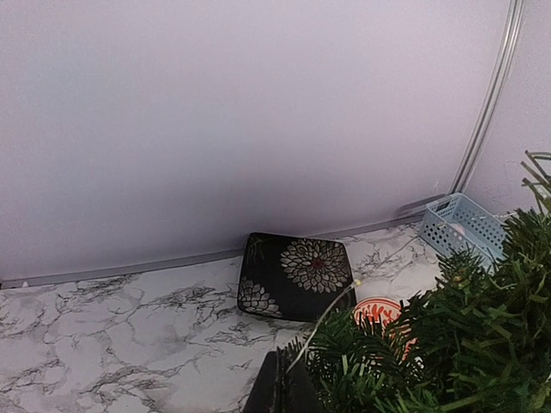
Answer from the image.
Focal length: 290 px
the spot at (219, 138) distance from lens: 43.2 cm
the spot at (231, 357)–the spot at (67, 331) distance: 26.4 cm
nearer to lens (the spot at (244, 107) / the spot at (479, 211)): the spot at (244, 107)
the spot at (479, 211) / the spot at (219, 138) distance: 70.2 cm
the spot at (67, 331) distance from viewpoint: 34.1 cm
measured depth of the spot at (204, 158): 44.2 cm
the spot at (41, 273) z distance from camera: 42.1 cm
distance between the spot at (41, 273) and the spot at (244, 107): 49.2 cm
